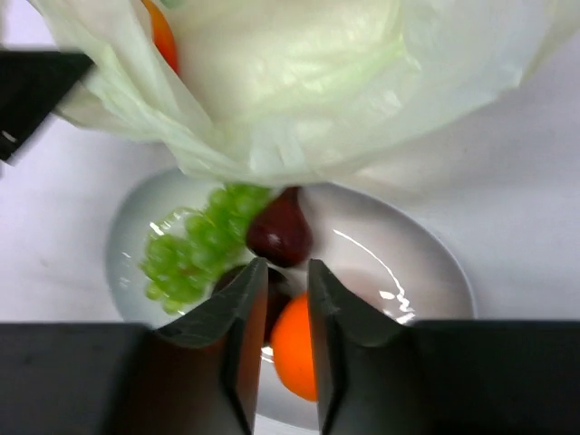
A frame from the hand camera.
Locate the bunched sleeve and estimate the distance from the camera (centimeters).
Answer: No bunched sleeve in this image.
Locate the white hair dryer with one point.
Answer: White hair dryer not found.
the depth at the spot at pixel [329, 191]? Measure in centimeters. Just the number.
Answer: 27.9
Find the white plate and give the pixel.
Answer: [435, 273]
